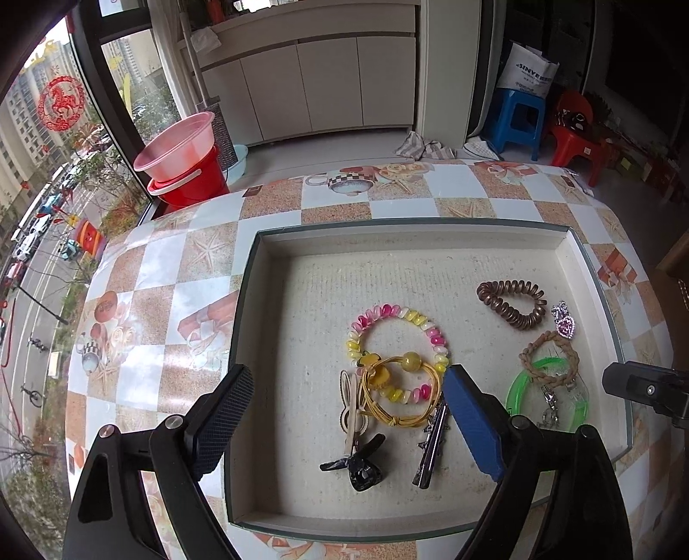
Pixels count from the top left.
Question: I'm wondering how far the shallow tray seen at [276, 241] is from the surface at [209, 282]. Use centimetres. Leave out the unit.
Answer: 7.8

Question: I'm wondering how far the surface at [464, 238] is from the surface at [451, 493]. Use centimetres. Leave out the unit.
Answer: 19.4

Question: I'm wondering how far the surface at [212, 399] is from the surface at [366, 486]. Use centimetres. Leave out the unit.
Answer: 10.3

